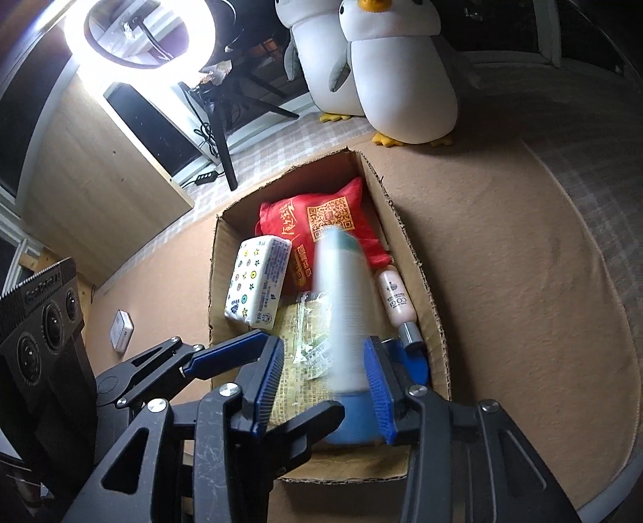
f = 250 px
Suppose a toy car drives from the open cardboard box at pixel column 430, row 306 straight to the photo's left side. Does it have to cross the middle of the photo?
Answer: yes
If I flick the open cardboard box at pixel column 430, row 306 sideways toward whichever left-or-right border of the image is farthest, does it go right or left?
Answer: left
